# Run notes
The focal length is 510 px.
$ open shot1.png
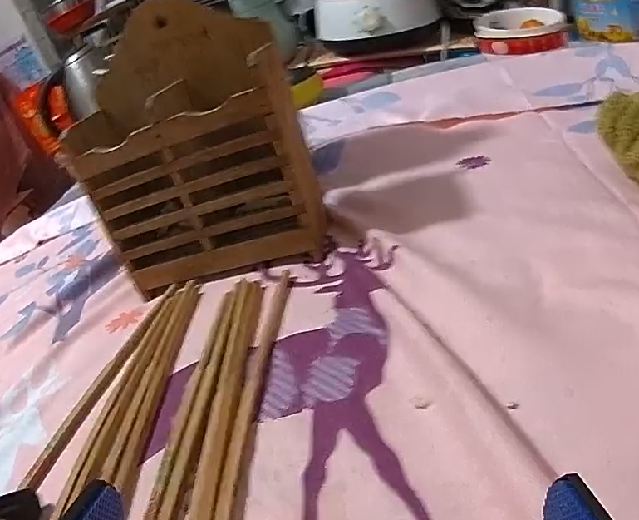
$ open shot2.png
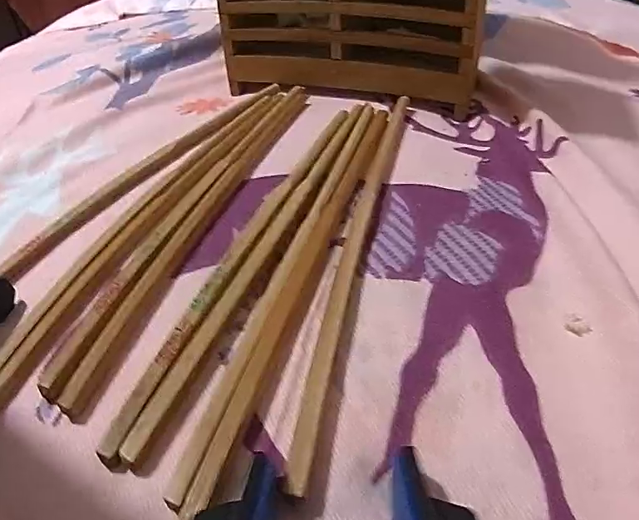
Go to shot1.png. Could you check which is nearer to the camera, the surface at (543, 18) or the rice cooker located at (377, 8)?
The surface at (543, 18), it seems.
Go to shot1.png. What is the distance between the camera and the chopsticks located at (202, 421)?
Roughly 23.4 cm from the viewpoint.
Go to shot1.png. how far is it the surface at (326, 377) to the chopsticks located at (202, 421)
6.5 cm or so.
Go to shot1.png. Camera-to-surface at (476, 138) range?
About 41.3 cm from the camera.
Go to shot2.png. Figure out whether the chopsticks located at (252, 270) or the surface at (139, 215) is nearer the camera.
Going with the chopsticks located at (252, 270).
